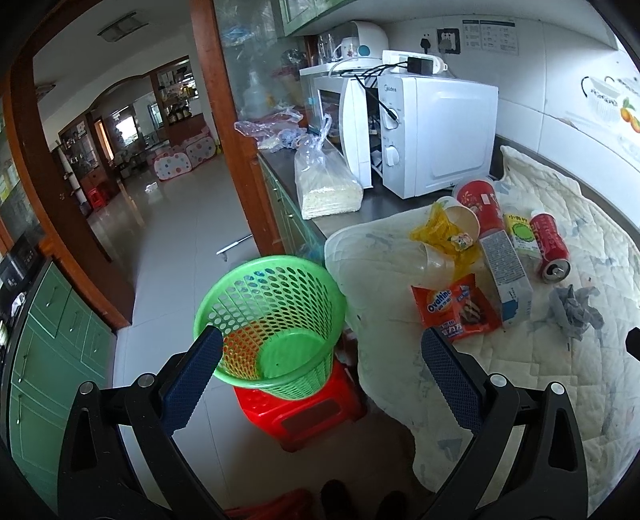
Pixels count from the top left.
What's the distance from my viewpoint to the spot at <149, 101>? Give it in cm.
around 348.6 cm
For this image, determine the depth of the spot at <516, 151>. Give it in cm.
around 38.7 cm
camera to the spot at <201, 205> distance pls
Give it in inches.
around 91.3 in
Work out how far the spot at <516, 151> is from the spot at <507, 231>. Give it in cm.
around 25.6 cm
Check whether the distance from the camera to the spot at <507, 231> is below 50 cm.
yes
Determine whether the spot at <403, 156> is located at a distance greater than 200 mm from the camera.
yes
